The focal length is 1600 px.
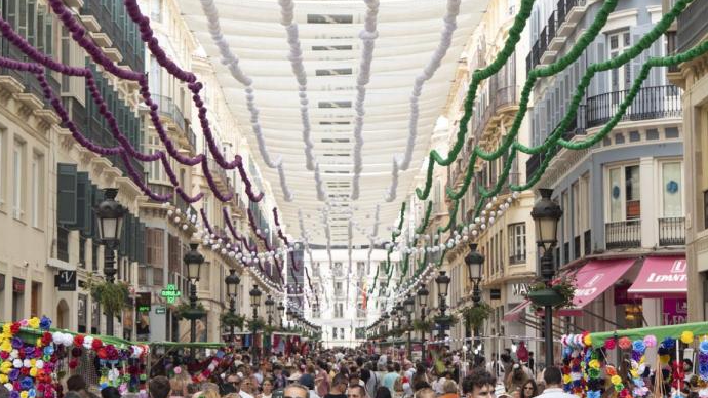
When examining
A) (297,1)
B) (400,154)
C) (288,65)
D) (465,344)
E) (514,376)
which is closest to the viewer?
(514,376)

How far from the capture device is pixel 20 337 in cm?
1618

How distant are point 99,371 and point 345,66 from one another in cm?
1036

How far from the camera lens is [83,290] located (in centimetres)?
4655

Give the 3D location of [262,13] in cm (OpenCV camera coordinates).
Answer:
(-143, -289, 2497)

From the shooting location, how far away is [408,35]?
2671 cm

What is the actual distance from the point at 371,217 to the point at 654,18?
33979 mm

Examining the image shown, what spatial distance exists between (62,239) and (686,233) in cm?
1772

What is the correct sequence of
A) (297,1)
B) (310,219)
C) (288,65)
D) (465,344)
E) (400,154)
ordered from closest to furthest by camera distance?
(297,1), (288,65), (400,154), (465,344), (310,219)

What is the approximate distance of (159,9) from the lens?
71.5 meters

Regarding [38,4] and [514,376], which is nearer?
[514,376]

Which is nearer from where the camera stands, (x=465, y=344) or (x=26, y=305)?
(x=26, y=305)

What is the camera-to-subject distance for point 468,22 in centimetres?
2672

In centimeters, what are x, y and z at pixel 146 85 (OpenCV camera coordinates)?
(-305, -166, 2346)

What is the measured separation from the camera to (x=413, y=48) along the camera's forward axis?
93.8 feet

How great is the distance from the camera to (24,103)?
35991 millimetres

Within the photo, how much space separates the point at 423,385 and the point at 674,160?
2849 centimetres

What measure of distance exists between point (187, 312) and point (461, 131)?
8717 mm

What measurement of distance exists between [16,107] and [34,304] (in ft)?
19.6

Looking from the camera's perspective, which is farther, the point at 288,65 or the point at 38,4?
the point at 38,4

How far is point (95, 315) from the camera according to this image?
4959cm

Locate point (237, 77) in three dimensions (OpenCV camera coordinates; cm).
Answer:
(-193, -202, 2658)

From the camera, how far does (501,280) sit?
67.1 metres
